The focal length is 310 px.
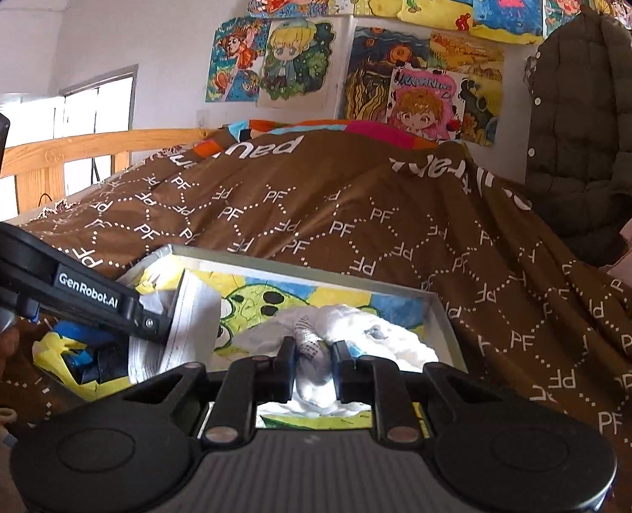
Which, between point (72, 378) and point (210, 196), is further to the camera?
point (210, 196)

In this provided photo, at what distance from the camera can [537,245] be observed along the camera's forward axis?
35.1 cm

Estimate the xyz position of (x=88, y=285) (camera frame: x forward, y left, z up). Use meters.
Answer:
(0.137, 0.126, -0.014)

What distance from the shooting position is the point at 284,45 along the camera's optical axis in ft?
3.012

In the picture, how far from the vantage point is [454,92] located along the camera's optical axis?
810mm

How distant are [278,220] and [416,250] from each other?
206 mm

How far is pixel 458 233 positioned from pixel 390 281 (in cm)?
13.2

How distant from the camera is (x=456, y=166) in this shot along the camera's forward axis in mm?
502

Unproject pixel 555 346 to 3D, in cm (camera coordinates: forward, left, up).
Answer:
(25.1, -26.2, -9.5)

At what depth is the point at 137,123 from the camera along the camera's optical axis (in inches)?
47.72

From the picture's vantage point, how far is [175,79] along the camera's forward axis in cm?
108.2

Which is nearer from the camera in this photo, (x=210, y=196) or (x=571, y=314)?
(x=571, y=314)

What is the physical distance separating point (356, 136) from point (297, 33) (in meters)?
0.641

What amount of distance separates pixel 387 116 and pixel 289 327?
0.906 m

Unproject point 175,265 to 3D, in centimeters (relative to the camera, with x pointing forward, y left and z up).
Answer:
(36.6, 17.9, -1.0)

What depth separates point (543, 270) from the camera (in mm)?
323

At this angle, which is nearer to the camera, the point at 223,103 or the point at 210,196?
the point at 210,196

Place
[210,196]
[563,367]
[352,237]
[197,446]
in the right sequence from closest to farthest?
[197,446] < [563,367] < [352,237] < [210,196]

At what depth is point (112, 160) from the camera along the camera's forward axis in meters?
0.584

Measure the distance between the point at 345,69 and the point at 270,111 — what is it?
1.004ft

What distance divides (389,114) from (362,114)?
9.5 centimetres

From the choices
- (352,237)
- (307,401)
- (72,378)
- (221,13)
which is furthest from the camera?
(221,13)

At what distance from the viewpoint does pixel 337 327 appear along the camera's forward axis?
0.141 meters
